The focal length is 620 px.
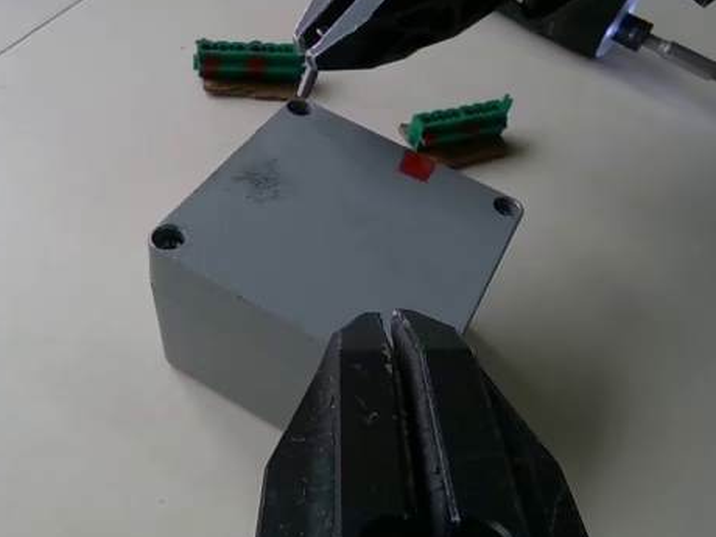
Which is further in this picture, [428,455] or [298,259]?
[298,259]

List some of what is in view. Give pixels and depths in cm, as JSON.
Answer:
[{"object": "lid", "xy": [330, 204], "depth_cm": 16.2}, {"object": "electric screwdriver", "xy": [663, 42], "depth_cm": 32.9}]

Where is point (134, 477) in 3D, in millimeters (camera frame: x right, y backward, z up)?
(-62, -164, -57)

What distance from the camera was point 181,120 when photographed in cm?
25.2

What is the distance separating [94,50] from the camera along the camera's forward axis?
0.880ft

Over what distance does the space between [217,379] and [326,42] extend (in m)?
0.098

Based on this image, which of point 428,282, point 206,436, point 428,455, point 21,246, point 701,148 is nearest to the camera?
point 428,455

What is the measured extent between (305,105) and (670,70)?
252mm

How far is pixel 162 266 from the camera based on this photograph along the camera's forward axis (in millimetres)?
147

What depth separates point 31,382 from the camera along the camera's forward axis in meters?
0.174

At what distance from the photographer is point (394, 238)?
159 mm

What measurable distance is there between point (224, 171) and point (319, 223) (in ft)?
0.097

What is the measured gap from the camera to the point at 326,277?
0.148 metres

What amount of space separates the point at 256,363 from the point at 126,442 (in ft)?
0.154

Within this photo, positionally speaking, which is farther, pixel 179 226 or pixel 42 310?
pixel 42 310

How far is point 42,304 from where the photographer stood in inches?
7.46

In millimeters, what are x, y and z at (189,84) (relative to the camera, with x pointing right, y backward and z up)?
(-74, -266, 80)

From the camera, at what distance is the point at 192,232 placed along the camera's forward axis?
0.490ft
